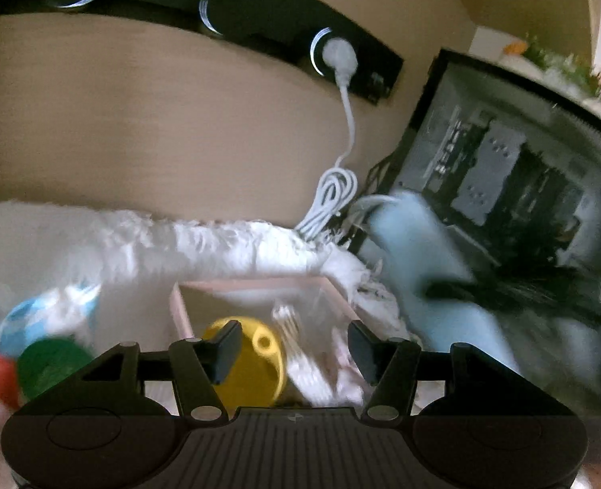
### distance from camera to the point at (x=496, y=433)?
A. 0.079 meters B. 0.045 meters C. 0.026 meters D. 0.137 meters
B

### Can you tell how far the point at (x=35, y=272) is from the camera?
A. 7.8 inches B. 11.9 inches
A

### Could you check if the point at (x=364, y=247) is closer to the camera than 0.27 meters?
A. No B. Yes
A

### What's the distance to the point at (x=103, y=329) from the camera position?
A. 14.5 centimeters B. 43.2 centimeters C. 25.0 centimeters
C

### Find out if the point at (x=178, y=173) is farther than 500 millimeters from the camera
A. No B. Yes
A

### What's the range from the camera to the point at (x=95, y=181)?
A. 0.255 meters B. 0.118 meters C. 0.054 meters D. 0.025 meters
A

